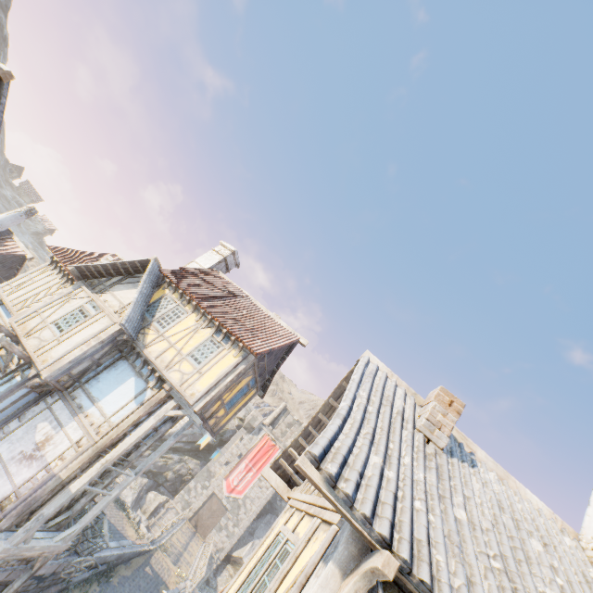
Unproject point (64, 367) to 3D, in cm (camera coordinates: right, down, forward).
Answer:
(-875, 267, 1118)

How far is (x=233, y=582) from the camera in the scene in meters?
5.57

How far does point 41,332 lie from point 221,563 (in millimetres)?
38879

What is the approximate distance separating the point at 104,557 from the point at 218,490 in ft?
87.8

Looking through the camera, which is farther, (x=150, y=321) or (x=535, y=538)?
(x=150, y=321)

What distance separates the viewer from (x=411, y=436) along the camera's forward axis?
4922 mm

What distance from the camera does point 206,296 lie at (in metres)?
14.1

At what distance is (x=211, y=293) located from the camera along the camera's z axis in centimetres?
1470

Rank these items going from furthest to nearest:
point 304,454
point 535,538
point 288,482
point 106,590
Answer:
point 106,590 → point 288,482 → point 535,538 → point 304,454

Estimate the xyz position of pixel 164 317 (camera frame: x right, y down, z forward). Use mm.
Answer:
(-5928, 936, 13312)

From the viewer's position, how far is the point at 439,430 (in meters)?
5.31

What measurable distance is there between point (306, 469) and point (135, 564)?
23.7 m

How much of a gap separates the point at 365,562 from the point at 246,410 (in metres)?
49.2

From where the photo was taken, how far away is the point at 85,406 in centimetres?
1134

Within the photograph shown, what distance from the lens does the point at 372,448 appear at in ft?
13.2

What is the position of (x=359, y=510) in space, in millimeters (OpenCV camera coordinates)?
(629, 2148, 2982)

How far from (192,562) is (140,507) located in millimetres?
14834

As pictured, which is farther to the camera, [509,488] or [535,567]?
[509,488]

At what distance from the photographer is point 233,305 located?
15195 millimetres

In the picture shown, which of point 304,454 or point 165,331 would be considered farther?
point 165,331

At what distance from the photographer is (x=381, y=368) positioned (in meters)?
6.54

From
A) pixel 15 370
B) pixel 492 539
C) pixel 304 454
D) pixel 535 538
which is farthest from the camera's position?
pixel 15 370

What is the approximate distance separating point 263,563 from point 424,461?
10.5ft
